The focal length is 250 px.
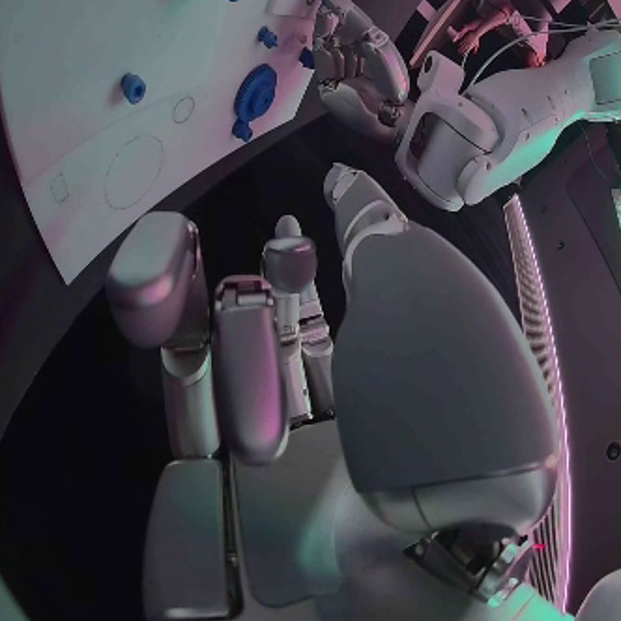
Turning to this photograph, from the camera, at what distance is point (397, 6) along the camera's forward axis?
354mm

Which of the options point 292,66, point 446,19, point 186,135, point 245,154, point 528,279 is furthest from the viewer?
point 528,279

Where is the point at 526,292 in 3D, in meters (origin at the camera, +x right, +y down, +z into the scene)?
(1.714, -0.066, 1.531)

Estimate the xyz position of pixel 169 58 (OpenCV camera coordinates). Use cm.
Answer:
(-10.8, -13.4, 12.9)

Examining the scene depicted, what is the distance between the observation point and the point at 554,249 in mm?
1373

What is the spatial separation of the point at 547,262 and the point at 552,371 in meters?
0.818

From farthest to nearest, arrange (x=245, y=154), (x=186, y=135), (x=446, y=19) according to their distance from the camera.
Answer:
(x=446, y=19)
(x=245, y=154)
(x=186, y=135)

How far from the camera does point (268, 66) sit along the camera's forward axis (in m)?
0.232

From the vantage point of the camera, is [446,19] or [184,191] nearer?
[184,191]

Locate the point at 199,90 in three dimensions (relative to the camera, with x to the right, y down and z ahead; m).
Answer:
(-0.110, -0.154, 0.186)

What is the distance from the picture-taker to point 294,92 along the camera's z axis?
33.9 centimetres

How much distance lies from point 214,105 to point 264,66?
0.070 m

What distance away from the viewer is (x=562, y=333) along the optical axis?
109.8 centimetres

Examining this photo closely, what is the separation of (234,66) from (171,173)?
0.357 ft

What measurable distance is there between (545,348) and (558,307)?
0.903 feet

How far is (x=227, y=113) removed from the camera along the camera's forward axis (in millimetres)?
245

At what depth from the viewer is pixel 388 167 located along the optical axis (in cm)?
117.7

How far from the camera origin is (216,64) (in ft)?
0.582

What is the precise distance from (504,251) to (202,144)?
2455 mm

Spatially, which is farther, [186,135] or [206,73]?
[186,135]

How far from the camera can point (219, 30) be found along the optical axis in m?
0.148

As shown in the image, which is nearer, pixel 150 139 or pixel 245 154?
pixel 150 139

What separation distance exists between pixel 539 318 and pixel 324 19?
2.005 meters
